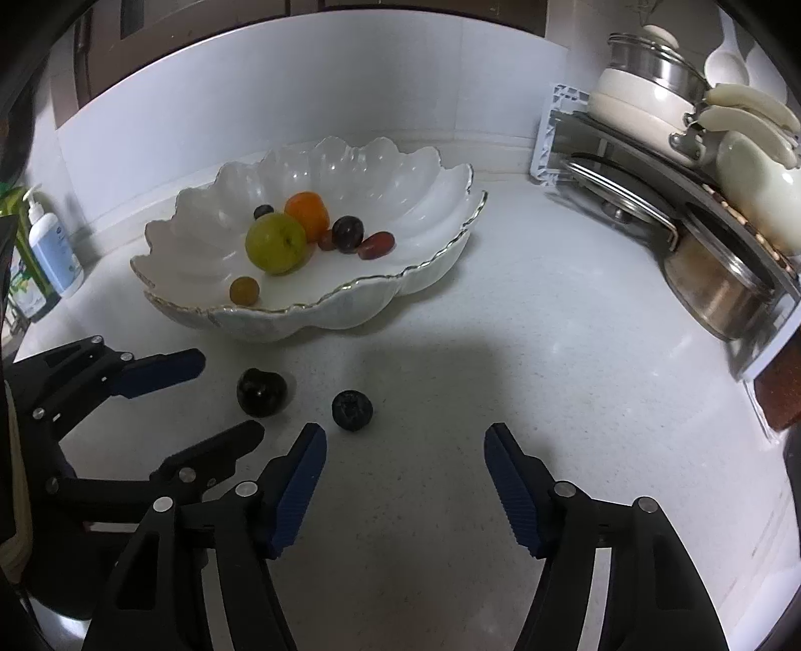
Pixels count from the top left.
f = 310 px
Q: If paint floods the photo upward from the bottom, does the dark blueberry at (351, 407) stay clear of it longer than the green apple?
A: No
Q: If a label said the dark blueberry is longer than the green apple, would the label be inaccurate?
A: Yes
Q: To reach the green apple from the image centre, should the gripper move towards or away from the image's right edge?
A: Away from
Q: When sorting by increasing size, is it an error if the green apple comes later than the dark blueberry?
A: No
